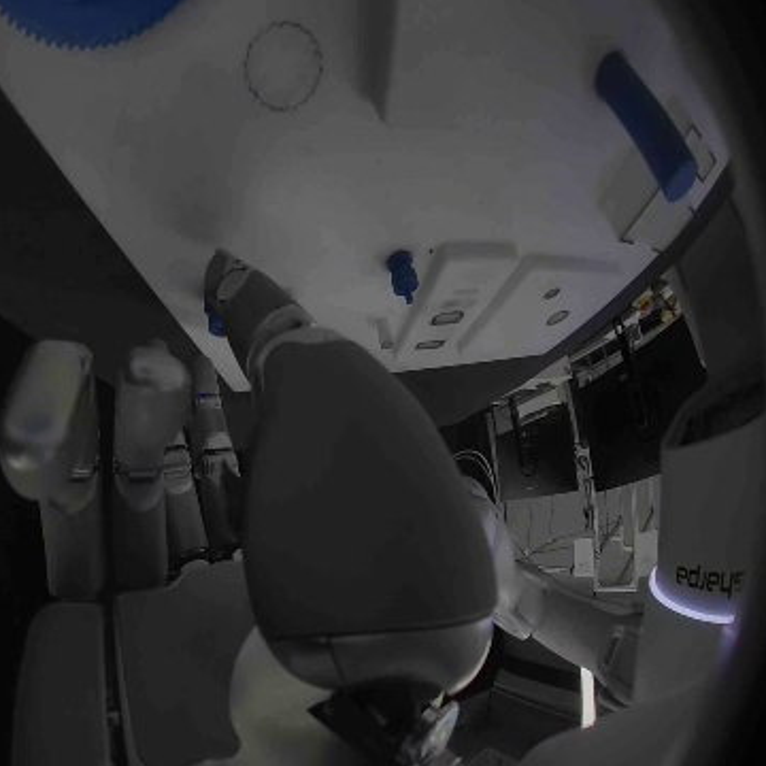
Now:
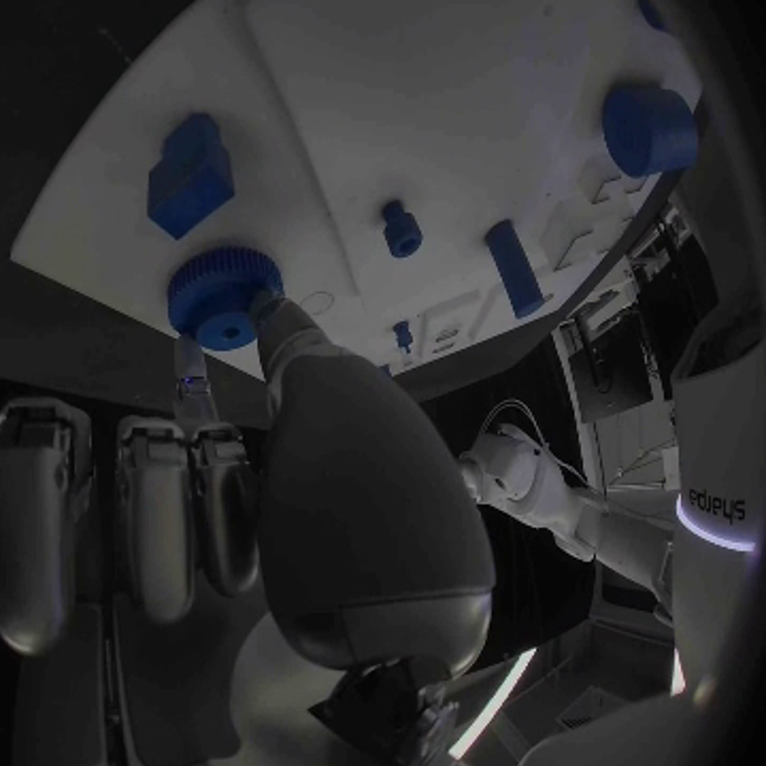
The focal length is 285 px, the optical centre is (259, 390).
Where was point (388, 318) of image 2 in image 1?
[391, 222]
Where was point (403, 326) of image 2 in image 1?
[405, 258]
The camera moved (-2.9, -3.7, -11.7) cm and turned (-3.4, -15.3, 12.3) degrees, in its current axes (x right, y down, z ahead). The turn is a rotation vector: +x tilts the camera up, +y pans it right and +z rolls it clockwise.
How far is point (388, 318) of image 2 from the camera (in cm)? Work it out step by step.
In image 1: (391, 222)
Lens distortion: too large to triangulate
Depth by eye ≈ 20.9 cm
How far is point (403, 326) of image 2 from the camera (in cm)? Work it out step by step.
In image 1: (405, 258)
Lens distortion: too large to triangulate
Depth by eye ≈ 22.1 cm
